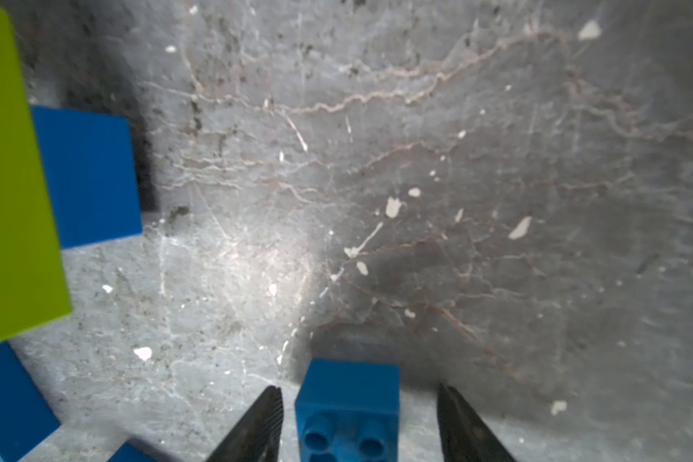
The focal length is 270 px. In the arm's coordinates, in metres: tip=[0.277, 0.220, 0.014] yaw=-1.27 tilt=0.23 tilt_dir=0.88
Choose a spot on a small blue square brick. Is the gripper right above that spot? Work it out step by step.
Small blue square brick: at (346, 419)
Where the gripper would land: (366, 398)
Gap right in the picture ≈ -0.004 m
Gap up in the picture ≈ 0.003 m
Picture right, in the arm's axes = (cos(yaw), sin(yaw)) = (cos(-1.27), sin(-1.27)) = (0.296, -0.955)
Picture up, in the arm's axes = (-sin(yaw), cos(yaw)) = (0.955, 0.296)
Move = gap right · picture right + gap up · picture up = -0.004 · (0.296, -0.955) + 0.003 · (0.955, 0.296) = (0.002, 0.005) m
Target = tip + move = (0.277, 0.220) + (0.002, 0.005) = (0.279, 0.225) m
Distance to move = √(0.002² + 0.005²) = 0.005 m
Lined up (within 0.02 m)? 0.005 < 0.02, so yes
